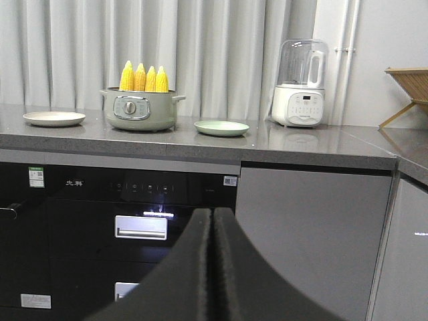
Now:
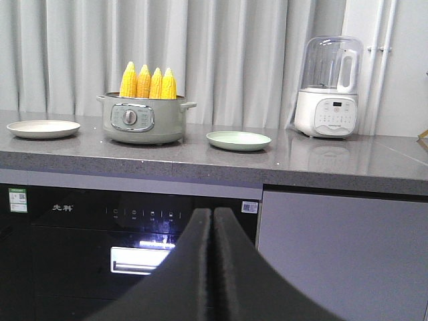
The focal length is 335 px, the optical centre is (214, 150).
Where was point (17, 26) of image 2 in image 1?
[23, 28]
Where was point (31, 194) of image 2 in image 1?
[48, 172]
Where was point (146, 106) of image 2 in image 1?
[143, 98]
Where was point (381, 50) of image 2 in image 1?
[346, 51]
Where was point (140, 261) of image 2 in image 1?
[140, 228]
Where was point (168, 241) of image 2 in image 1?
[163, 210]
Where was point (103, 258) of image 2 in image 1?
[109, 225]
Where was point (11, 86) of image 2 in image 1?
[18, 82]
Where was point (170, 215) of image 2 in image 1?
[165, 188]
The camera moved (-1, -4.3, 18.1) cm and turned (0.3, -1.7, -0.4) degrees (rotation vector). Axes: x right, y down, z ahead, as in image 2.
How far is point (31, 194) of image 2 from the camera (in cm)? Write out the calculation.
In image 1: (48, 172)
Lens distortion: small
With the camera's turn undone = (48, 172) rotated by (-0.3, 1.7, 0.4) degrees = (60, 172)
Disparity in x = 60 - 31 = 29 px
Pixels from centre = 60 - 214 = -154 px
Depth = (focal length · move right - pixels from centre · move ahead) / disparity = (335 · (-1) - (-154) · 18.1) / 29 = (-335 - (-2787.4)) / 29 = 2452.4 / 29 = 84.6 cm
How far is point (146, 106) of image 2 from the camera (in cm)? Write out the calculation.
In image 1: (143, 98)
Lens distortion: small
With the camera's turn undone = (143, 98) rotated by (-0.3, 1.7, 0.4) degrees = (154, 100)
Disparity in x = 154 - 146 = 8 px, too small to triangulate
Depth by eye ≈ 89.1 cm
